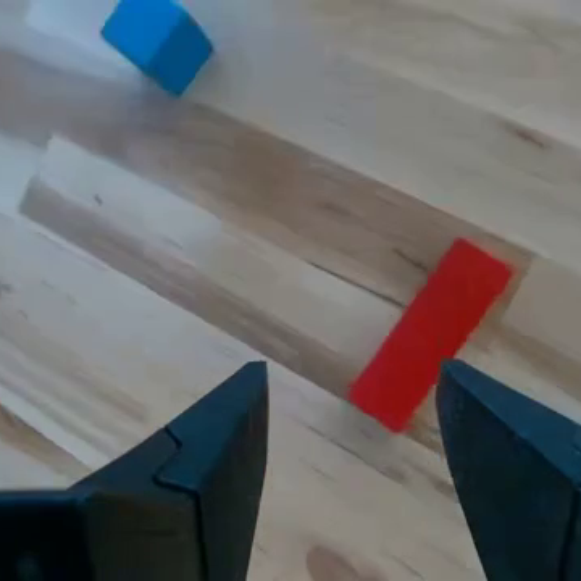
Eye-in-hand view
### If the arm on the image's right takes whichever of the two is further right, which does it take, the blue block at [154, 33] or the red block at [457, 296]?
the red block

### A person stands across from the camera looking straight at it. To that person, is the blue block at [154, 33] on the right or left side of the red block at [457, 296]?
right

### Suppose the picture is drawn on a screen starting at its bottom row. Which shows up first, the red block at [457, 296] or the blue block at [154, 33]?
the red block

